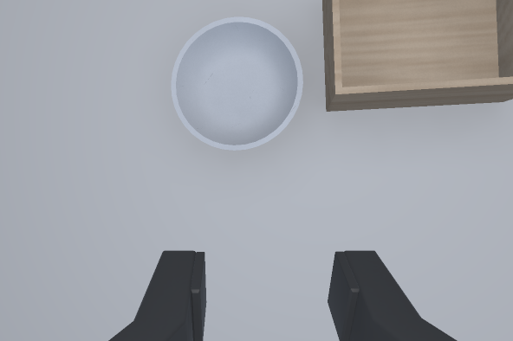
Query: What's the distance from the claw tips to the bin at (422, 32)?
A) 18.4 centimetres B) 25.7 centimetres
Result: A
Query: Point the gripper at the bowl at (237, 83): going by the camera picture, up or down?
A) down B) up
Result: B
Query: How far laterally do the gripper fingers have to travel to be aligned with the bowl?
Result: left 0.7 centimetres
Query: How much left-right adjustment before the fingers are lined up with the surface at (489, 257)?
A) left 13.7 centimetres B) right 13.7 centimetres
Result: B
